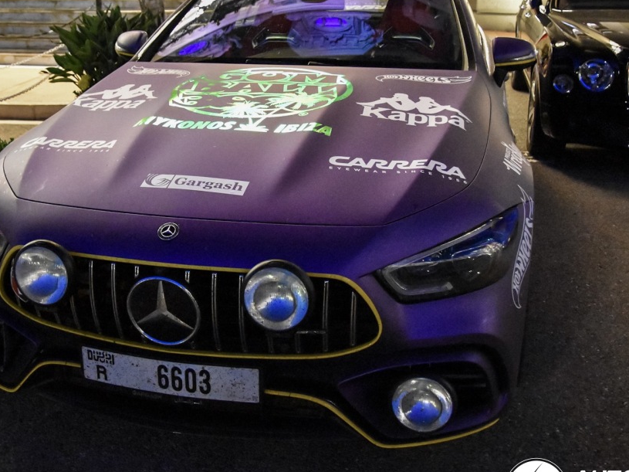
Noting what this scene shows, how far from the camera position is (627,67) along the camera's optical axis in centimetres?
575

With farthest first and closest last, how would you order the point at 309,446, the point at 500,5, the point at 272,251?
the point at 500,5
the point at 309,446
the point at 272,251

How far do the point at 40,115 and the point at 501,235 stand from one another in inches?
253

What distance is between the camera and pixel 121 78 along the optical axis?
3.56 meters

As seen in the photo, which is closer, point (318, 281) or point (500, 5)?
point (318, 281)

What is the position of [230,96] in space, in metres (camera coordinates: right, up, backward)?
(-0.33, 0.55, -3.23)

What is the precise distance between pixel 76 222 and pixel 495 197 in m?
1.26

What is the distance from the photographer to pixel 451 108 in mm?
3111

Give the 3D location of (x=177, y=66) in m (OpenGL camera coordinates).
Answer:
(-0.61, 0.76, -3.66)

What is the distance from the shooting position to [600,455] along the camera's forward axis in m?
2.86

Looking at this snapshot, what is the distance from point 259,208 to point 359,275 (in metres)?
0.36

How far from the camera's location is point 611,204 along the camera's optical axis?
5523 millimetres

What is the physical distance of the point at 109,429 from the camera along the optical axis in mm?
2897

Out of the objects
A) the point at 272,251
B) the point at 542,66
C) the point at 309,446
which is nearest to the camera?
the point at 272,251

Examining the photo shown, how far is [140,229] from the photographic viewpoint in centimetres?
235

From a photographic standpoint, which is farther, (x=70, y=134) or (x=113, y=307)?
(x=70, y=134)

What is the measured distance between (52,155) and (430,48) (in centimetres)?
177

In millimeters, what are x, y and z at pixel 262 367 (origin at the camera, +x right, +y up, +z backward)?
(-144, -363, -2323)

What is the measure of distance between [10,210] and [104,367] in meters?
0.58

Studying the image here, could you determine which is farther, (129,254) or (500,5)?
(500,5)

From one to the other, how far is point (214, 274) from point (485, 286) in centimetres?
76

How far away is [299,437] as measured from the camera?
234 cm

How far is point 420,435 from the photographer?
2368 millimetres
